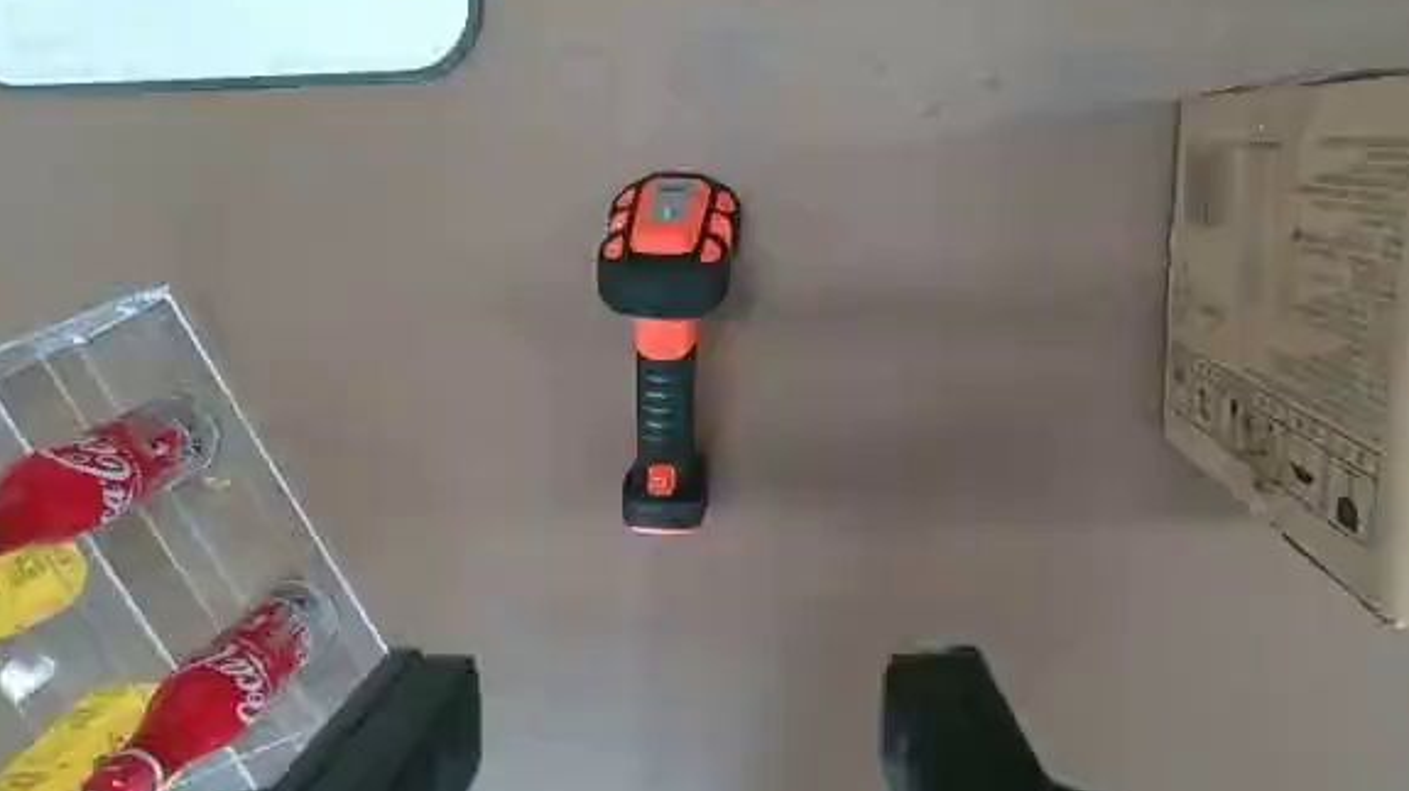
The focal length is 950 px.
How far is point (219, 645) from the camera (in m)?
0.545
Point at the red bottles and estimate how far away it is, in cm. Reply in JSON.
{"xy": [221, 696], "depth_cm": 51.0}
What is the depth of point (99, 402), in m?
0.599
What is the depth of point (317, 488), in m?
0.612
